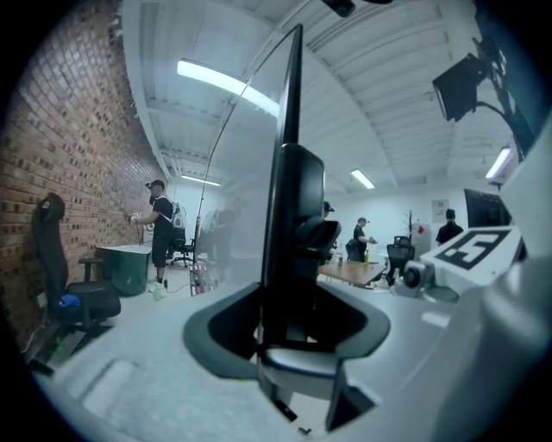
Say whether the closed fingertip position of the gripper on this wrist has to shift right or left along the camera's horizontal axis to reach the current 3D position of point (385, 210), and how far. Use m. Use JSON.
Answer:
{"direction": "right", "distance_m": 2.605}

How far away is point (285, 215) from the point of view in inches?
2.87

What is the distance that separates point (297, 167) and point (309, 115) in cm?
200.6

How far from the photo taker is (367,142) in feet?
5.394

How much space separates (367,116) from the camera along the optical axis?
1.233 m

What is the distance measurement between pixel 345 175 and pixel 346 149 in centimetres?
108.4

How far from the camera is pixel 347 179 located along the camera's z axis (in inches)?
125.17

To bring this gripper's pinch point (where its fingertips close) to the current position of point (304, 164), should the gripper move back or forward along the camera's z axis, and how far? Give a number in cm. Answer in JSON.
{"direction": "back", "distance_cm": 3.3}

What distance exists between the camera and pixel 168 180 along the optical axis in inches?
124.36

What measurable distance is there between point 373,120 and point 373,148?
0.581 m

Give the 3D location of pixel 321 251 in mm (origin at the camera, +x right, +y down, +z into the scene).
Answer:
(23, 17, 66)

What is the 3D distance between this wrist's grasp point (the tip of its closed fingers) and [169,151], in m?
3.557

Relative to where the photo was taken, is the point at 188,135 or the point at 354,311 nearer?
the point at 354,311

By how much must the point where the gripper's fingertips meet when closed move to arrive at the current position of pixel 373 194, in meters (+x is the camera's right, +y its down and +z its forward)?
(2.492, -0.734, 2.860)

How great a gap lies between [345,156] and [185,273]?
3718 mm

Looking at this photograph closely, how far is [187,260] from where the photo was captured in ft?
7.919

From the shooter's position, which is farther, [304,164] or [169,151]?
[169,151]

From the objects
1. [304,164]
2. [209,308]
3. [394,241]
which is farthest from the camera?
[394,241]

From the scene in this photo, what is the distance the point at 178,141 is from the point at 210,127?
37.83 inches

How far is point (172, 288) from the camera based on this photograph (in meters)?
1.358

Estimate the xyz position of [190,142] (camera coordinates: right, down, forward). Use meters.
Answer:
(-1.780, -1.568, 2.106)

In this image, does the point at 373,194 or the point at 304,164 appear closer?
the point at 304,164

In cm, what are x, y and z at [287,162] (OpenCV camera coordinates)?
(0.6, -3.5, 7.6)

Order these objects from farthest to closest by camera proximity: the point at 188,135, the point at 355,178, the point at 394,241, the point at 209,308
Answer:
the point at 355,178 → the point at 188,135 → the point at 394,241 → the point at 209,308

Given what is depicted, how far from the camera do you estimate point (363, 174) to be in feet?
7.068

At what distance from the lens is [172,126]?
5.213 ft

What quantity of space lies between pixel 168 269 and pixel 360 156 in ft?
13.842
